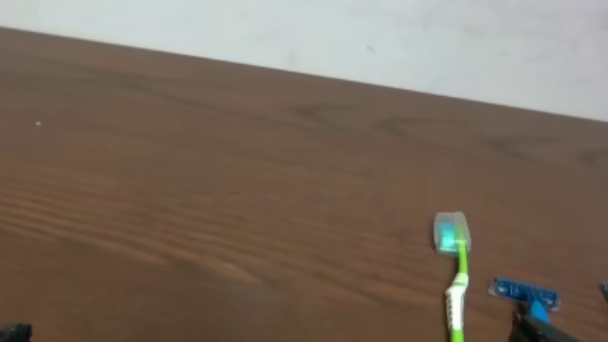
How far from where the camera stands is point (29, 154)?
15.63 inches

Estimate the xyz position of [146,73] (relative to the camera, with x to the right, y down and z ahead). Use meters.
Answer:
(-0.182, -0.113, 0.557)

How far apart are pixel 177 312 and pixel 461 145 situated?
1.132 ft

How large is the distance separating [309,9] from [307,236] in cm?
31.5

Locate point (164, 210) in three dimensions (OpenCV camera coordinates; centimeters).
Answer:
(-10.5, 3.0, 36.5)

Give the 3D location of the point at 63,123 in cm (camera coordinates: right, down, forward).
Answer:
(-22.7, -4.4, 44.5)

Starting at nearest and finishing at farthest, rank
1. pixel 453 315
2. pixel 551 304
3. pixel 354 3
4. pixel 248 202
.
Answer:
1. pixel 453 315
2. pixel 551 304
3. pixel 248 202
4. pixel 354 3

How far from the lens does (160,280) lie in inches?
12.10

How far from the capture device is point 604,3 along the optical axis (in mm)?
545

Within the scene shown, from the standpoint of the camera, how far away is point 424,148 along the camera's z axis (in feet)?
1.641

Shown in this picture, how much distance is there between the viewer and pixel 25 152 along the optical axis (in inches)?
15.67

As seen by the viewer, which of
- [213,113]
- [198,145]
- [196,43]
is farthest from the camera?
[196,43]

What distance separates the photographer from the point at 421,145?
505 mm

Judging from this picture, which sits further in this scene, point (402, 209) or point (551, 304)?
point (402, 209)

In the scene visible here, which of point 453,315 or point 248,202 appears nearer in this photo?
point 453,315

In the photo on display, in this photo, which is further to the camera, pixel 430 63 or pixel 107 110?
pixel 430 63

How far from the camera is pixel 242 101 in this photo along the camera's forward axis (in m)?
0.530

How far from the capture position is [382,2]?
22.13 inches

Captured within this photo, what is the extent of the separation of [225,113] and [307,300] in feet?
0.828

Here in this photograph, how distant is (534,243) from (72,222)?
13.68 inches

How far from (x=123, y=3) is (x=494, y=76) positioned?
45.4cm

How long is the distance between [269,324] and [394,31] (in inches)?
15.79

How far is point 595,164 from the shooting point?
51.9cm
